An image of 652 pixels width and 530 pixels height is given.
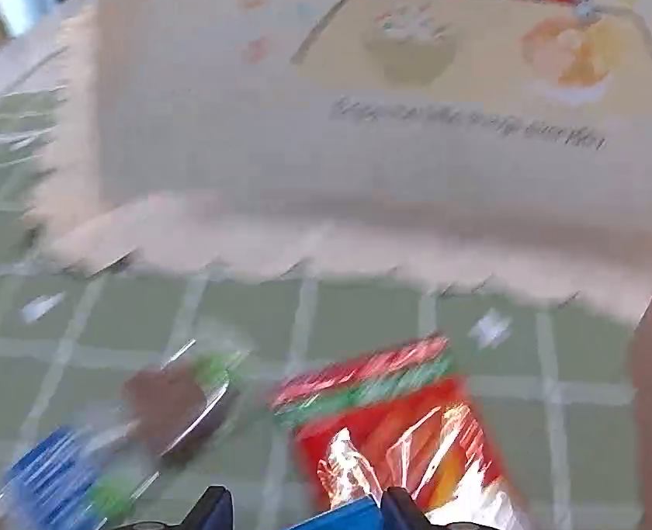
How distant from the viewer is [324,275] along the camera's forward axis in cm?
24.6

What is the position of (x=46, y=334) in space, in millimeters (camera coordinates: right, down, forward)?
(-122, 27, 231)

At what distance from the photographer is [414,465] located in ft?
0.56

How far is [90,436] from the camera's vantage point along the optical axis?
19.3cm

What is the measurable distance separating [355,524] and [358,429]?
61 mm

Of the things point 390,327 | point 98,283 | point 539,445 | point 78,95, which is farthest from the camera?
point 78,95

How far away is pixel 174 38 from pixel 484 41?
0.14 metres

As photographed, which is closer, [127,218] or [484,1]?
[484,1]

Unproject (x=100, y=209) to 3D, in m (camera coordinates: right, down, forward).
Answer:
(-0.114, -0.031, 0.280)

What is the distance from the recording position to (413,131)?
0.24 m

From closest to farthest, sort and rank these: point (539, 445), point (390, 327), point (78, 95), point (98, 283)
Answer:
point (539, 445) < point (390, 327) < point (98, 283) < point (78, 95)

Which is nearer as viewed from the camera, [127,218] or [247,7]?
[247,7]

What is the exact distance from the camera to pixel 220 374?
20.8 centimetres

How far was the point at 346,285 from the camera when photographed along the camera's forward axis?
24.1cm

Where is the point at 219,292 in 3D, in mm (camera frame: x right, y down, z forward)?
(-45, 11, 243)

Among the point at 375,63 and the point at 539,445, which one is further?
the point at 375,63

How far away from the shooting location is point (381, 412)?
0.611ft

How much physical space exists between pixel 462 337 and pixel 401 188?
0.07m

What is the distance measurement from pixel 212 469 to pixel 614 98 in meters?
0.22

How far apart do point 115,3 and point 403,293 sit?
46.8 cm

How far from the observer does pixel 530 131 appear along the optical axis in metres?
0.23

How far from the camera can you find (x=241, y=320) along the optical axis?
231 mm

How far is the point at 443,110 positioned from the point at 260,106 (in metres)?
0.08
